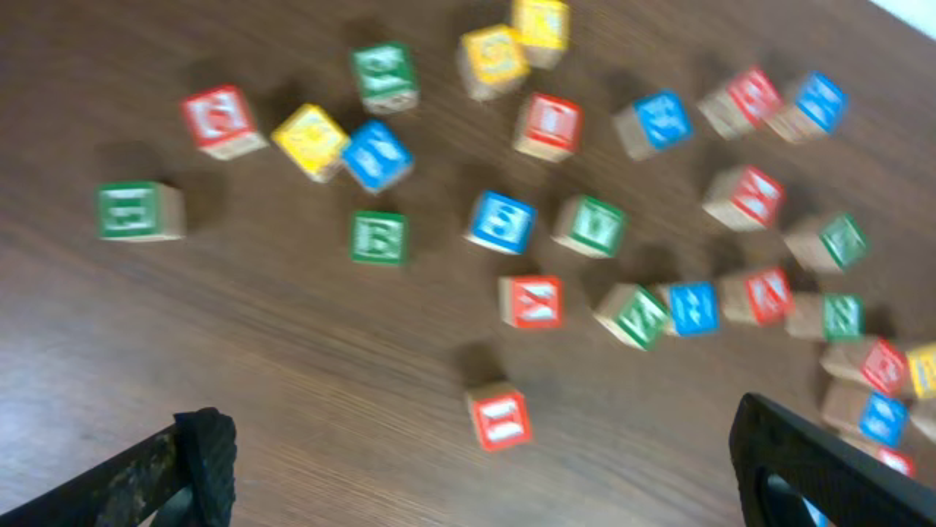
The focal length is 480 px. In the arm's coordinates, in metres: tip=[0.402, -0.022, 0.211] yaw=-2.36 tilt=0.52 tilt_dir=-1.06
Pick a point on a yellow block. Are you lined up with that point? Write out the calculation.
Yellow block: at (495, 51)
Going straight down, the gripper lands at: (415, 329)
Offset right in the image: about 0.043 m
Offset up in the image: about 0.173 m
Image right, in the arm's axes = (cos(yaw), sin(yaw)) = (cos(-2.36), sin(-2.36)) = (-0.710, -0.704)
Image up, in the arm's axes = (-sin(yaw), cos(yaw)) = (0.704, -0.710)
Move = offset right * image right + offset up * image up = 0.043 * (-0.710, -0.704) + 0.173 * (0.704, -0.710) = (0.091, -0.153) m
Target = tip + move = (0.402, -0.022) + (0.091, -0.153) = (0.493, -0.175) m
Distance to move = sqrt(0.091^2 + (-0.153)^2) = 0.178 m
Lined up (within 0.02 m)? 0.178 >= 0.02, so no
